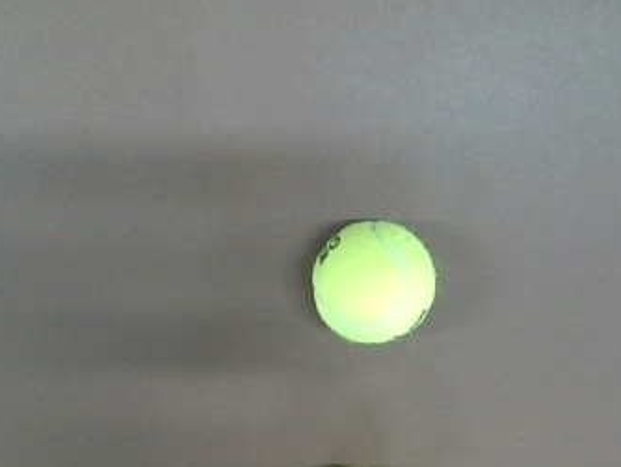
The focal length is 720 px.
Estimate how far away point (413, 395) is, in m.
0.446
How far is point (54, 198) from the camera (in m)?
0.414
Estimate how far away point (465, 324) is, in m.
0.432
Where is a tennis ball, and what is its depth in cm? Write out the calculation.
Position in the image: (372, 272)
Endpoints: (313, 282), (434, 282)
Size in the image = 434 - 313 = 121 px
Real size ≈ 6.4 cm
Depth = focal length × real size / size in the image = 720 × 6.4 / 121 = 38.1 cm
